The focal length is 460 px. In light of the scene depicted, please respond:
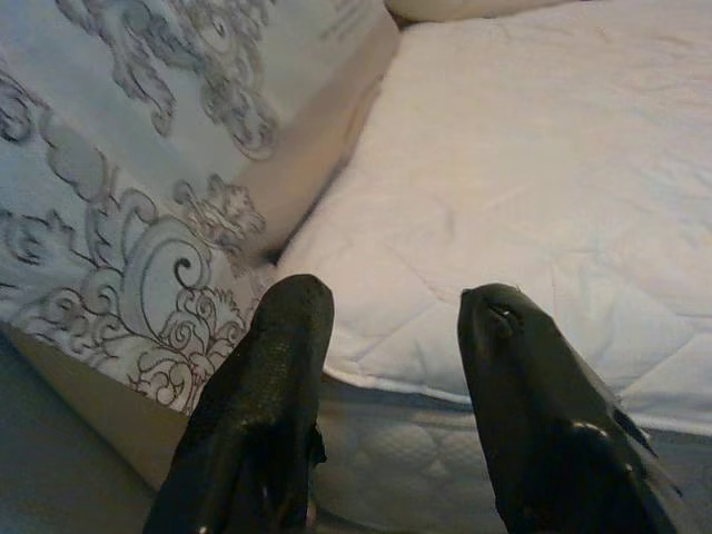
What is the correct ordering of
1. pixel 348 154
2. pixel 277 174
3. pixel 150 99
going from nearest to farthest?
pixel 150 99 < pixel 277 174 < pixel 348 154

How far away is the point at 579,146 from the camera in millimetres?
562

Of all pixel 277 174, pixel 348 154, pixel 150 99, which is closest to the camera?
pixel 150 99

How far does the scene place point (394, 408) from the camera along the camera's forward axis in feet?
1.270

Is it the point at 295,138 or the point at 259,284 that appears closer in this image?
the point at 259,284

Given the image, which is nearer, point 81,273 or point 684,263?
point 81,273

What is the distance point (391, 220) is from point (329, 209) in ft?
0.255

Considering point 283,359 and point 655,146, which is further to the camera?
point 655,146

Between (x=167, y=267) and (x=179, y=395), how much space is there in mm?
81

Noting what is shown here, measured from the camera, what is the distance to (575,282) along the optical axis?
1.271 feet

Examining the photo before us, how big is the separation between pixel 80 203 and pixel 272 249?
0.730 feet

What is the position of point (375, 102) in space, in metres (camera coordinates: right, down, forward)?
(0.025, -0.284, 0.784)

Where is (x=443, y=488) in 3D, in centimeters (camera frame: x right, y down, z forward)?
(7.8, 20.8, 42.8)

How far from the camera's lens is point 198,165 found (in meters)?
0.376

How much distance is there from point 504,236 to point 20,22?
394mm

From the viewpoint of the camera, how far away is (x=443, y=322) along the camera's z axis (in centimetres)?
38.6

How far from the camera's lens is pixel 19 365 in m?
0.358

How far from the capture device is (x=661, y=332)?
355 mm

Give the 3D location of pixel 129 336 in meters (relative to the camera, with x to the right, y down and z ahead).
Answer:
(-0.135, 0.040, 0.264)

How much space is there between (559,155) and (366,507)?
18.17 inches

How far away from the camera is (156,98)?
0.340 m

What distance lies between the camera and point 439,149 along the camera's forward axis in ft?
1.985

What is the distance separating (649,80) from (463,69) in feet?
1.009
